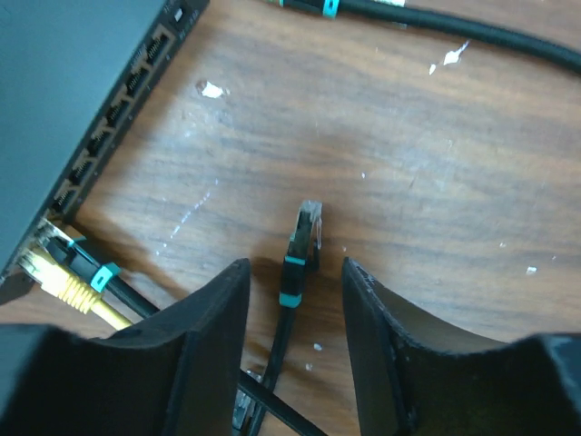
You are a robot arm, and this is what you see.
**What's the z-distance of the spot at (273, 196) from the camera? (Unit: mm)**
153 mm.

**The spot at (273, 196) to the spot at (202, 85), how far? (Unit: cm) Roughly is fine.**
5 cm.

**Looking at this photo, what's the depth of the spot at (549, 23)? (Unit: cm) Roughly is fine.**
13 cm.

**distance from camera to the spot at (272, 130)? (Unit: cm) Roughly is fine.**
15 cm.

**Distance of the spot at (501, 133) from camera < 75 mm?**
No.

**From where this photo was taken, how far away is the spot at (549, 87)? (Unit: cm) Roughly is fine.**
14 cm.

